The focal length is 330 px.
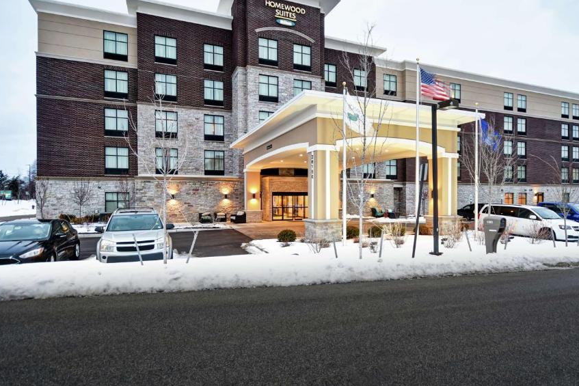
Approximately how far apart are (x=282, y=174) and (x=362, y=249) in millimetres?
17227

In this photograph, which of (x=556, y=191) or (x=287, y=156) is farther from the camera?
(x=556, y=191)

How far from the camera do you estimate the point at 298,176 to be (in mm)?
28664

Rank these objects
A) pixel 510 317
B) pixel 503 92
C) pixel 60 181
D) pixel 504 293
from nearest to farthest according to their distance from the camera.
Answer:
pixel 510 317 → pixel 504 293 → pixel 60 181 → pixel 503 92

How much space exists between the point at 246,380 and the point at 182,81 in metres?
27.4

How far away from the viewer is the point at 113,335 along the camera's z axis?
453 centimetres

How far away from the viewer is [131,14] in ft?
86.8

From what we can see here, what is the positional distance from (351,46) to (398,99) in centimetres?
739

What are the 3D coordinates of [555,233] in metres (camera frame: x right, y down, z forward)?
(11.87, 1.82, 14.66)

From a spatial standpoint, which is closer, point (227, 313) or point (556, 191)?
point (227, 313)

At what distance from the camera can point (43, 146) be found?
24.3m

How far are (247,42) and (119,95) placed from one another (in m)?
10.8

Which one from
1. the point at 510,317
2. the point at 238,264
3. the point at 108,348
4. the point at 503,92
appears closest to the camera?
the point at 108,348

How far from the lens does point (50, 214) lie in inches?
960

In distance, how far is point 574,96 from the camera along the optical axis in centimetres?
4125

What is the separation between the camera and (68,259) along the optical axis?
10564 millimetres

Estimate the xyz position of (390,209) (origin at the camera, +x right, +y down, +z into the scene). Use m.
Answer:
(9.93, 1.57, 32.42)

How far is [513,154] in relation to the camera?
120 ft

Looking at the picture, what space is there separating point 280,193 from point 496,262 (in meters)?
20.7

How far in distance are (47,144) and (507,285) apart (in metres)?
28.8

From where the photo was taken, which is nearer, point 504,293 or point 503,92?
point 504,293

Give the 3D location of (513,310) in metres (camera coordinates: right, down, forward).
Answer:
(3.74, 1.95, 5.53)

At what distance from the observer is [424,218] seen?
18753mm
